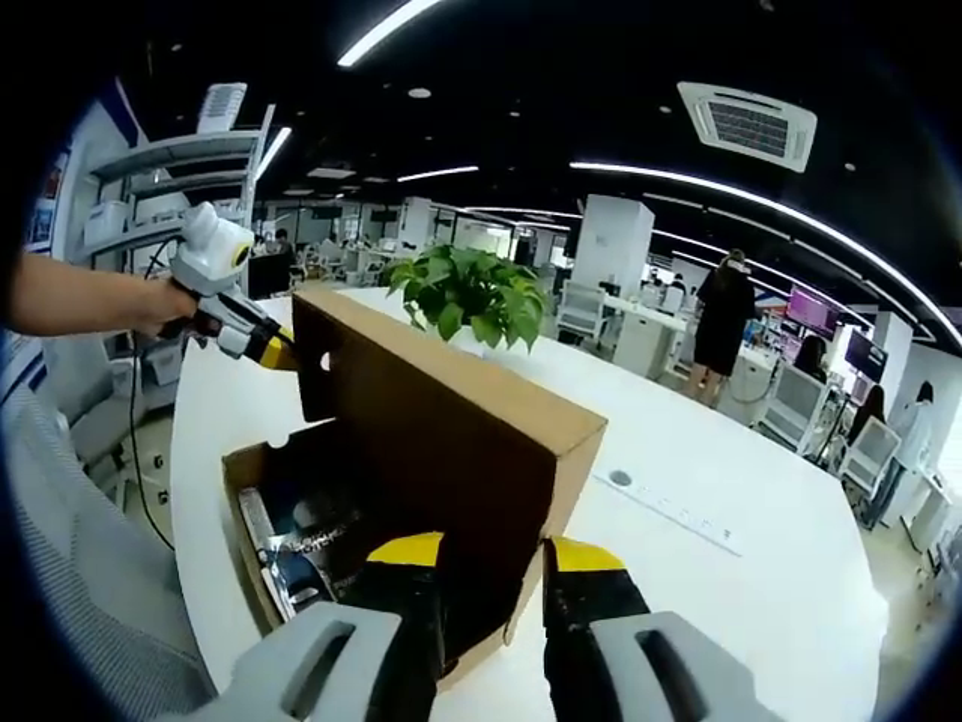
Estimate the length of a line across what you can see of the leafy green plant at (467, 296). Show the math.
Actual size ≈ 34.8 cm
Edges: (390, 284), (543, 308)
Apparent size = √((543 - 390)² + (308 - 284)²) = 155 px
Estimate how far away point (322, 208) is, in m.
5.153
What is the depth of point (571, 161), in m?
3.459
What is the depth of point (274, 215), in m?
4.594
